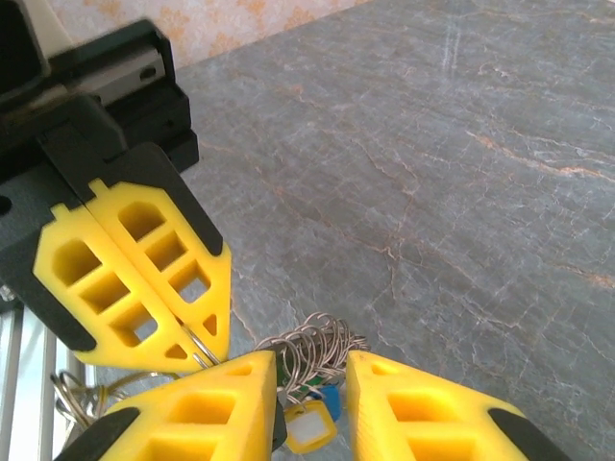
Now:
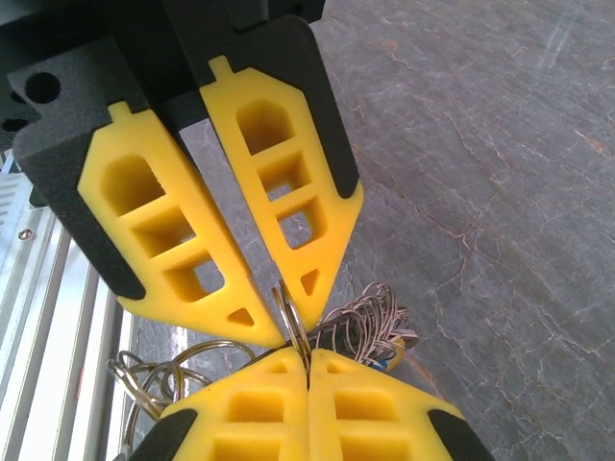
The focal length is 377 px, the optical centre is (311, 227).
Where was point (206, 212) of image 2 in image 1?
moved
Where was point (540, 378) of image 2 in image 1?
[475, 361]
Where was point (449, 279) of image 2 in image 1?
[382, 292]
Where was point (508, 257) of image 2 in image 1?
[430, 258]
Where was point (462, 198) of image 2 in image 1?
[381, 214]
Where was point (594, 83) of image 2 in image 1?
[474, 87]
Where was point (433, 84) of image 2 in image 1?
[340, 116]
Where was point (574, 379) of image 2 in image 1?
[503, 354]
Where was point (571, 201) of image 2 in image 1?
[474, 195]
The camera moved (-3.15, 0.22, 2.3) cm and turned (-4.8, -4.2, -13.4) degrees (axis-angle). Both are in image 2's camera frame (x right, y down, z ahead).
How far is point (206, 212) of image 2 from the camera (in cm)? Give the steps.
Same point in image 1: it moved, so can't triangulate
Depth by eye ≈ 8.2 cm
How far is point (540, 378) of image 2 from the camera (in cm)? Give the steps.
Same point in image 1: (475, 361)
Lens distortion: small
Without the rotation = (475, 361) rotated by (4.8, 4.2, 13.4) degrees = (471, 367)
Disparity in x = 471 − 540 = -69 px
Pixels from centre = 471 − 311 = 160 px
Depth = (focal length × move right − pixels from centre × move ahead) / disparity = (377 × (-3.15) − 160 × 2.3) / (-69) = (-1187.55 − 368) / (-69) = -1555.55 / (-69) = 22.5 cm
